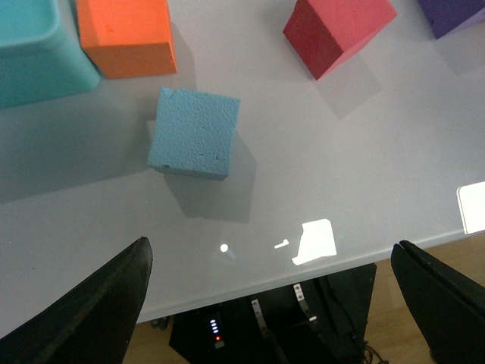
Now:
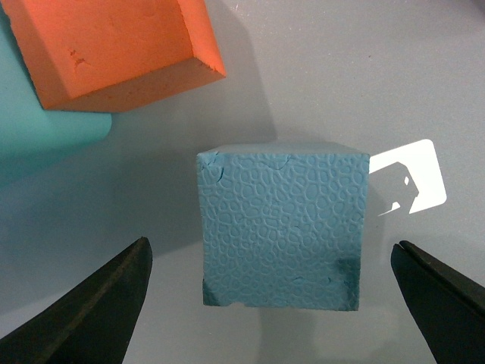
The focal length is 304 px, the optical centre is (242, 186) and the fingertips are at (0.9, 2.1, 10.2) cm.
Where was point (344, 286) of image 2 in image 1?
[223, 161]
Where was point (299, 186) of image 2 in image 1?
[207, 108]
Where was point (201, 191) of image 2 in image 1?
[159, 102]
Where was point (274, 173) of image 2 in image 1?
[196, 100]
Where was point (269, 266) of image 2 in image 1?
[187, 146]
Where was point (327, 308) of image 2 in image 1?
[213, 173]
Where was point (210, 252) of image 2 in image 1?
[157, 134]
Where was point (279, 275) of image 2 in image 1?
[191, 152]
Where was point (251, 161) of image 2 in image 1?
[186, 92]
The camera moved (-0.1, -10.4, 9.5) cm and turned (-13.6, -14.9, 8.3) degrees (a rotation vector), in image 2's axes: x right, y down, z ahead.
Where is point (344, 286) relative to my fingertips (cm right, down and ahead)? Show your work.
Match in image 1: (223, 161)
Lens distortion: small
Without the rotation = (223, 161) rotated by (13.6, 14.9, -8.3) degrees = (295, 82)
Parallax in y = 82 - 286 = -204 px
Pixels from centre = 82 - 186 = -104 px
Depth = (focal length * move down - pixels from centre * move ahead) / parallax = (304 * (-10.4) - (-104) * 9.5) / (-204) = (-3161.6 - (-988)) / (-204) = -2173.6 / (-204) = 10.7 cm
Right of the camera = (x - centre x) * depth / focal length = (344 - 242) * 10.7 / 304 = 3.6 cm
Down from the camera = (y - centre y) * depth / focal length = (286 - 186) * 10.7 / 304 = 3.5 cm
From the fingertips = (right, down, depth) - fingertips = (3.6, 3.5, 10.7) - (0.9, 2.1, 10.2) = (2.7, 1.4, 0.5) cm
Would closing now pinch that exact spot? maybe
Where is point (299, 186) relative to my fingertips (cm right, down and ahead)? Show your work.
Match in image 1: (207, 108)
Lens distortion: small
Without the rotation = (207, 108) rotated by (13.6, 14.9, -8.3) degrees = (269, 25)
Parallax in y = 25 - 186 = -161 px
Pixels from centre = 25 - 186 = -161 px
Depth = (focal length * move down - pixels from centre * move ahead) / parallax = (304 * (-10.4) - (-161) * 9.5) / (-161) = (-3161.6 - (-1529.5)) / (-161) = -1632.1 / (-161) = 10.1 cm
Right of the camera = (x - centre x) * depth / focal length = (299 - 242) * 10.1 / 304 = 1.9 cm
Down from the camera = (y - centre y) * depth / focal length = (186 - 186) * 10.1 / 304 = 0.0 cm
From the fingertips = (right, down, depth) - fingertips = (1.9, 0.0, 10.1) - (0.9, 2.1, 10.2) = (1.0, -2.1, -0.1) cm
Would closing now pinch that exact spot? no
